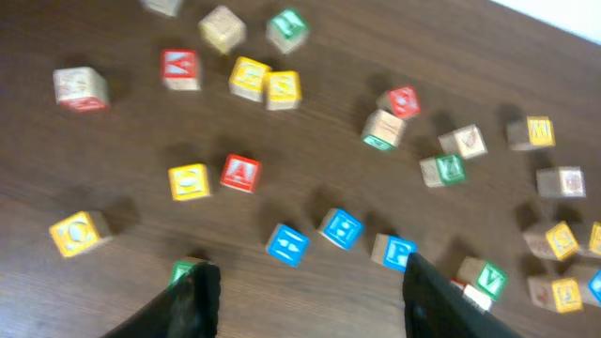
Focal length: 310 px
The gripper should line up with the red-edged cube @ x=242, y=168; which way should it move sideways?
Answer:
left
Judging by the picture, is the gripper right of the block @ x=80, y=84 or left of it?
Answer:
right
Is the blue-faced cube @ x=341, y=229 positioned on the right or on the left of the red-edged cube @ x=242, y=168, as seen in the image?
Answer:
right
